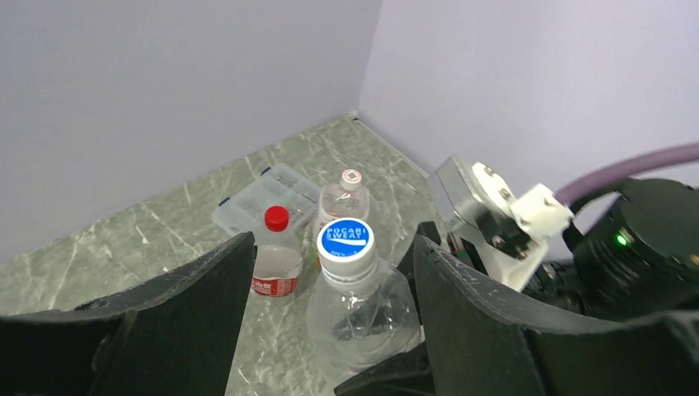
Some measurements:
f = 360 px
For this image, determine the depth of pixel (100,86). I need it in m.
0.521 metres
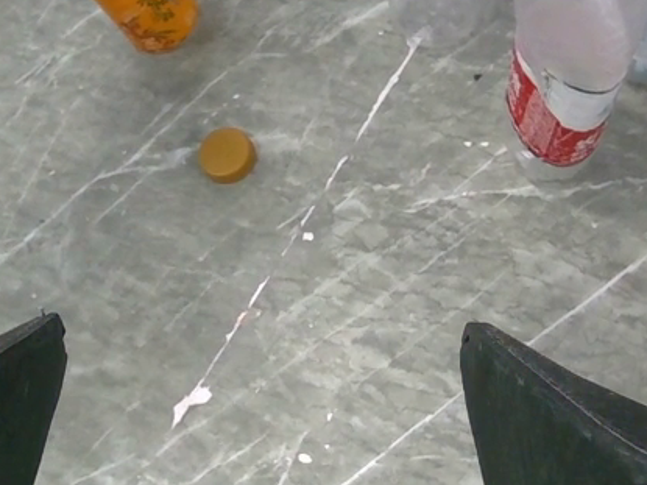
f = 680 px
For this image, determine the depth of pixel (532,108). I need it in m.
0.370 metres
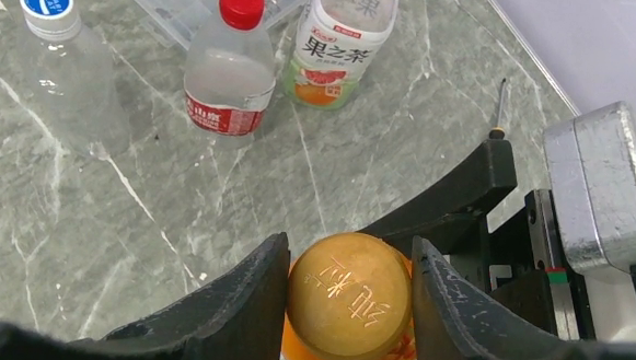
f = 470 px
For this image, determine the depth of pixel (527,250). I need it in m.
0.191 metres
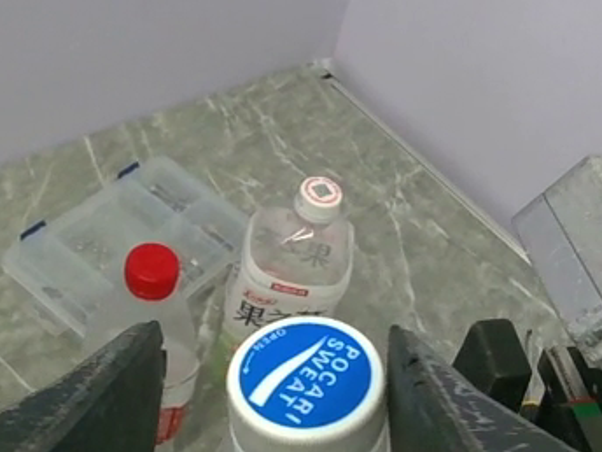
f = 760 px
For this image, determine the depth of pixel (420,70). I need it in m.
0.940 metres
